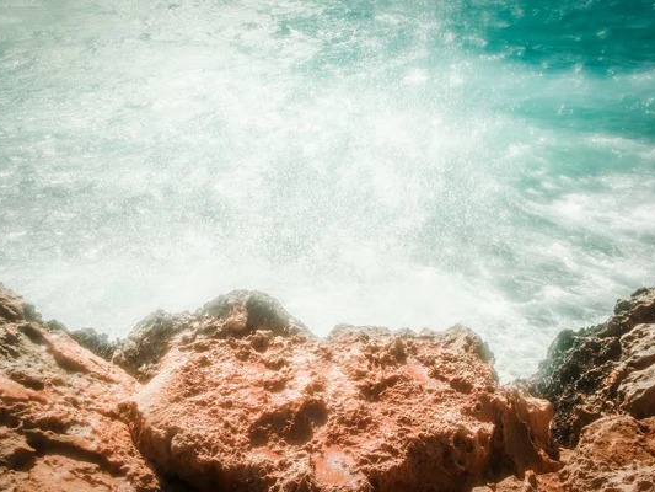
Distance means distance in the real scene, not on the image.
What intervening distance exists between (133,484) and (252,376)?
860mm

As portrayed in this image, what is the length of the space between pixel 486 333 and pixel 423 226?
3.38 m

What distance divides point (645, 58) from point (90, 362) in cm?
2148

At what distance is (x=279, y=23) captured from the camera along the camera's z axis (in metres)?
20.5

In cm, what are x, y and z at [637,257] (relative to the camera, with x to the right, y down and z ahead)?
(698, 27, 1028)

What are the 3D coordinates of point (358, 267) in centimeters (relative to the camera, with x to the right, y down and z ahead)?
(69, 49, 1010)

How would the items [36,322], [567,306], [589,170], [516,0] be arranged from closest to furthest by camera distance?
[36,322] → [567,306] → [589,170] → [516,0]

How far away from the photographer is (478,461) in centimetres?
261

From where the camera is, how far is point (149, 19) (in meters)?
20.4

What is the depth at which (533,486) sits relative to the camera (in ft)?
8.37

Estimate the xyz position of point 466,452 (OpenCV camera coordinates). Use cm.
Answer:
(80, 118, 258)

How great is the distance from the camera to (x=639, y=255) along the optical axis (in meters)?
10.3

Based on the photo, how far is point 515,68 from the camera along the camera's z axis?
18.5m

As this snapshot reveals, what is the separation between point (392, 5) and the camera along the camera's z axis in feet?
76.9

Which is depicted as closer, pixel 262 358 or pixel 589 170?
pixel 262 358

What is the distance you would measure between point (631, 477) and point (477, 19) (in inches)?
958

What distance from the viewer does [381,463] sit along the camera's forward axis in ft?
7.96

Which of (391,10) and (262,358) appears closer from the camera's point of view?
(262,358)

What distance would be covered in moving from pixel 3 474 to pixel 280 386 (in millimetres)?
1449

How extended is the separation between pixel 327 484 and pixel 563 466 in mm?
1570

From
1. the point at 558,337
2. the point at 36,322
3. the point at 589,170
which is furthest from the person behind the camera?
the point at 589,170

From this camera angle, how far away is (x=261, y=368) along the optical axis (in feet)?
9.59

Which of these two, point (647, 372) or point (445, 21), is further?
point (445, 21)
